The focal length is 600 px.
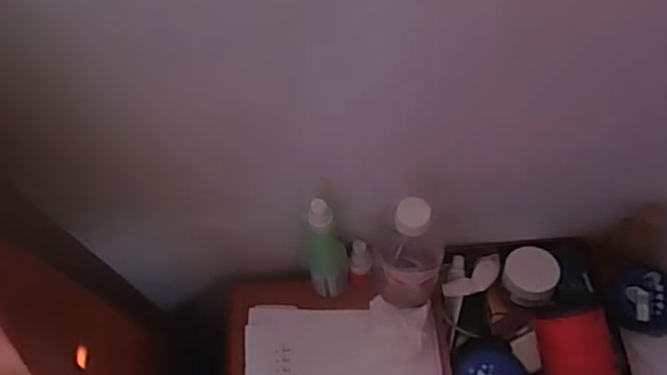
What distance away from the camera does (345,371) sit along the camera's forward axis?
2.094 feet

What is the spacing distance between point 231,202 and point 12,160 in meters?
0.242

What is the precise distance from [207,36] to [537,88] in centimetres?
38.8

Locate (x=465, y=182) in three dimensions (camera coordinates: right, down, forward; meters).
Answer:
(0.164, -0.006, 0.743)

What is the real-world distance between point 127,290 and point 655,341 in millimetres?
593

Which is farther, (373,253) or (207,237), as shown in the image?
(207,237)

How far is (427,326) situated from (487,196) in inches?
7.14

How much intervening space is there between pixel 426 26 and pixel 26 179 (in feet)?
1.583

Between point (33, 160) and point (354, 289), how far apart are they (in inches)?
13.38

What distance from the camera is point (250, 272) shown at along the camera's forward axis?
72.2cm

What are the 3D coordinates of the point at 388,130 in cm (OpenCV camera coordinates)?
(6.9, -7.1, 75.1)

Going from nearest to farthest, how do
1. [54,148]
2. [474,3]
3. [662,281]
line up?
[54,148] → [662,281] → [474,3]

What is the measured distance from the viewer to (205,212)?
2.267 feet

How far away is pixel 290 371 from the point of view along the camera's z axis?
643 mm

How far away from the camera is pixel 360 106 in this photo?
2.458 feet

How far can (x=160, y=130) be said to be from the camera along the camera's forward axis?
65.8 cm

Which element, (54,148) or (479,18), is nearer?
(54,148)

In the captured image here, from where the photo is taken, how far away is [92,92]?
599 millimetres

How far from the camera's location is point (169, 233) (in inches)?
26.50

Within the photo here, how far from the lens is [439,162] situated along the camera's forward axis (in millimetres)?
753

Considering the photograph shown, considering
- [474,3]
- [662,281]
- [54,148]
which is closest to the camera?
[54,148]

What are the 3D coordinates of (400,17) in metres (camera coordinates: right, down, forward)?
(0.084, -0.212, 0.747)

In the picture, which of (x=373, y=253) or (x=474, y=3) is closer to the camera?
(x=373, y=253)
